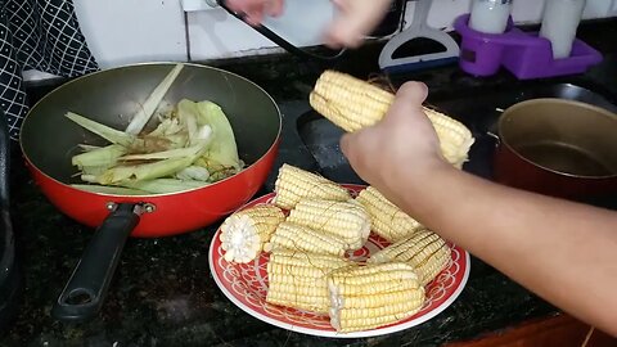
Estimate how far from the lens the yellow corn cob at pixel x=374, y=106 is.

109.2 cm, roughly.

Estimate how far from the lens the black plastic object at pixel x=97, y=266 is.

102.8 cm, roughly.

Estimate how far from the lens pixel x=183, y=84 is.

133.7 cm, roughly.

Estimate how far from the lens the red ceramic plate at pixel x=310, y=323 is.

105.9 cm, roughly.

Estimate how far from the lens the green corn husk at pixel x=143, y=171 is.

119.9 cm, roughly.

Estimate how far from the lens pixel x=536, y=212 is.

93.3 cm, roughly.

